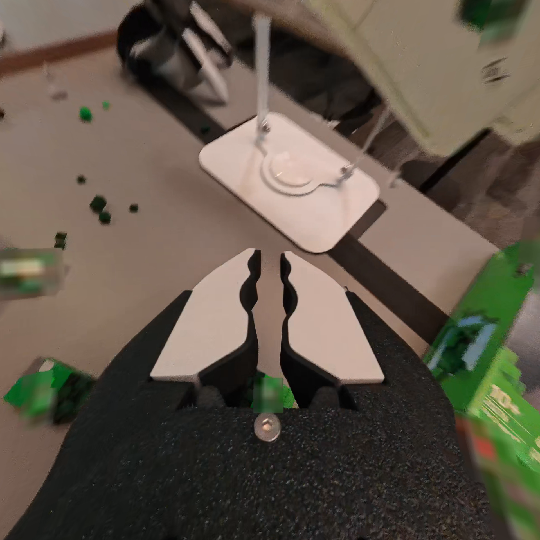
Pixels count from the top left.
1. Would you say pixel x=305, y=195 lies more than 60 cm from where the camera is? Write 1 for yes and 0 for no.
0
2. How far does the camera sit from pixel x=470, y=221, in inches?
51.3 in, roughly.
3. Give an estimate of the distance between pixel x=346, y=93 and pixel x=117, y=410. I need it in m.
The distance is about 2.135 m.
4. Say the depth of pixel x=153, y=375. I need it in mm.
Approximately 63 mm.
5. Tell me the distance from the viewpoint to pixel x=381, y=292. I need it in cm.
26.7 cm or so.
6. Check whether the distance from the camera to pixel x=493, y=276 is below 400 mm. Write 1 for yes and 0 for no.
1
